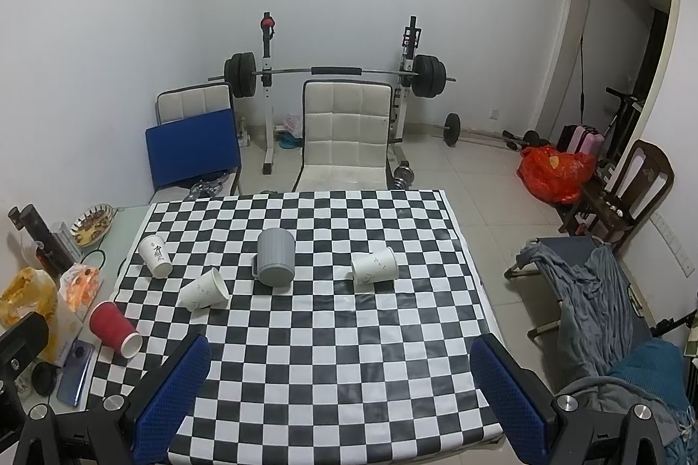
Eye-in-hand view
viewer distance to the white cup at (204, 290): 0.59 metres.
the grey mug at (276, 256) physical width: 0.08 metres.
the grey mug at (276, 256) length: 0.13 metres.
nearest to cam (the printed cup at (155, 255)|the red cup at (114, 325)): The red cup.
